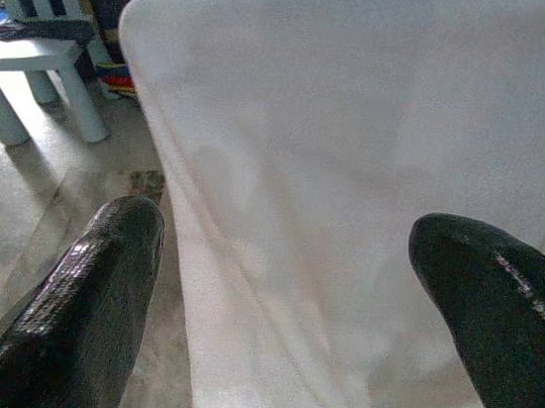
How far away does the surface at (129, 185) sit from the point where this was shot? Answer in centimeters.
107.2
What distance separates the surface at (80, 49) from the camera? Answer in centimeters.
109.4
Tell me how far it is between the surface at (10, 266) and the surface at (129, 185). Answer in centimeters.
32.7
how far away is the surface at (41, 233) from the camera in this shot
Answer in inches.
38.4
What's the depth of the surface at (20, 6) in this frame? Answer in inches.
44.9
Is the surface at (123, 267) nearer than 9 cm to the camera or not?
Yes
